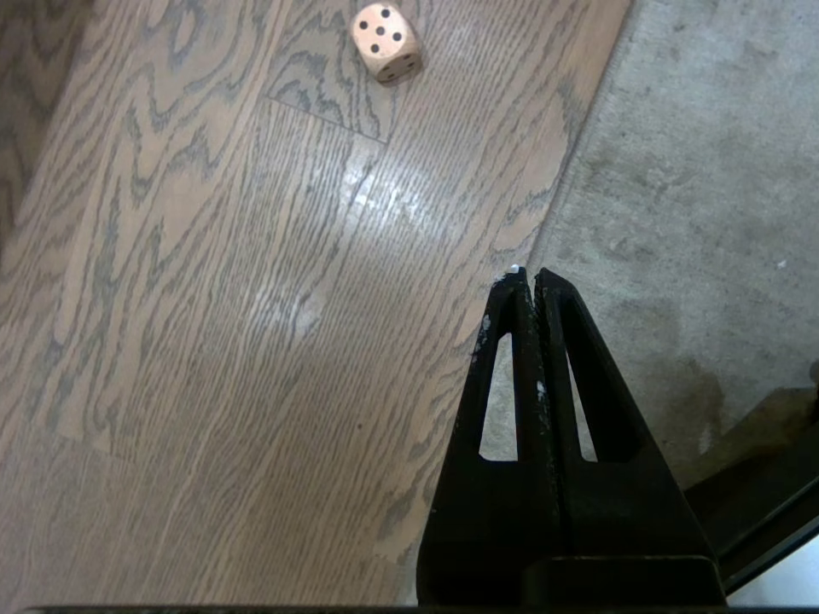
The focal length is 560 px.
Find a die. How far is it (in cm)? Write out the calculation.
Position in the image: (386, 42)
Edges: (359, 53), (411, 28)
Size in the image = sqrt((411 - 359)**2 + (53 - 28)**2) = 58 px
Real size ~ 4.9 cm
Distance = focal length * real size / size in the image = 560 * 4.9 / 58 = 47.3 cm
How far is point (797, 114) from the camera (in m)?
0.513
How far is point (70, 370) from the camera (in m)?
0.561
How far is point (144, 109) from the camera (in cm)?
52.5
